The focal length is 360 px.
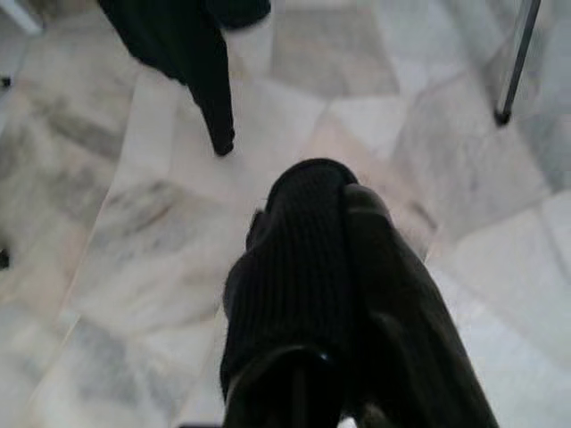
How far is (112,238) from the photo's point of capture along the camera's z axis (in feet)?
2.393

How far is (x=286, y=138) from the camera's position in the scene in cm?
76.5

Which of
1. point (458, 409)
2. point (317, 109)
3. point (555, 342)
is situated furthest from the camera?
point (317, 109)

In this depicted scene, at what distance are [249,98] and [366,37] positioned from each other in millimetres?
302

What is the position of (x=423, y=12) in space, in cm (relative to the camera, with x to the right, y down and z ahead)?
(31.6, -45.2, 82.8)

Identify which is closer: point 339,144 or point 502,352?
point 502,352

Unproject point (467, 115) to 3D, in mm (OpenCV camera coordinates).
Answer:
(375, -195, 746)

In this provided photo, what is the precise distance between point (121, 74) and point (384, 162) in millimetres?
629

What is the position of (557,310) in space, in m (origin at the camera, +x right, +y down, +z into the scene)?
(0.469, 0.175, 0.624)

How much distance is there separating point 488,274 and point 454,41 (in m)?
0.516

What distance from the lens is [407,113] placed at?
0.756 m

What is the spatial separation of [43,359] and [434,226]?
2.522 ft

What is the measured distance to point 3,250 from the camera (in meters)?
0.747

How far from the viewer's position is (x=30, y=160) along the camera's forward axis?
2.640ft

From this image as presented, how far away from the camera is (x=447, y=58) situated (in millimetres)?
793

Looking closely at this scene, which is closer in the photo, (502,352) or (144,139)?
(502,352)

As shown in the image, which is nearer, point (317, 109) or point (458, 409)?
point (458, 409)

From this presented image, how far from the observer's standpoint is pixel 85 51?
2.814ft

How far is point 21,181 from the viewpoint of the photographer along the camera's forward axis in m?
0.796

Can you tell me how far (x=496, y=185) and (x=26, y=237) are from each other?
961 millimetres

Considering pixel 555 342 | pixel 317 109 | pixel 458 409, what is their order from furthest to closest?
pixel 317 109, pixel 555 342, pixel 458 409

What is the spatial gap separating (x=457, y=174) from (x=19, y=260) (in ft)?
2.969

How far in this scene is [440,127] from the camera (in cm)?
74.0
